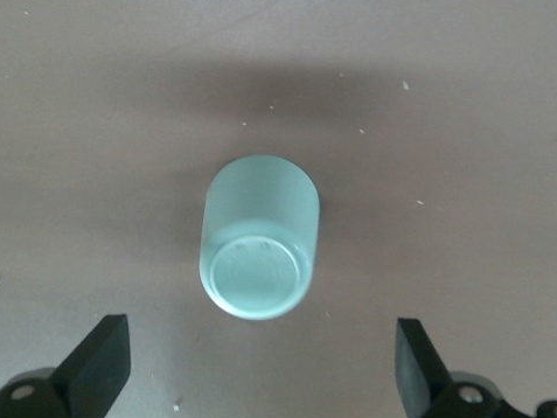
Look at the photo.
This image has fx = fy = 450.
Forward distance along the gripper's pointing direction, fingertips to the light blue cup? (Unit: centimeters)
Answer:
About 5.6 centimeters.
What horizontal-and-vertical displacement aligns the gripper with the light blue cup? (Unit: centimeters)
Answer:
Left by 0.7 centimeters, then up by 1.8 centimeters.
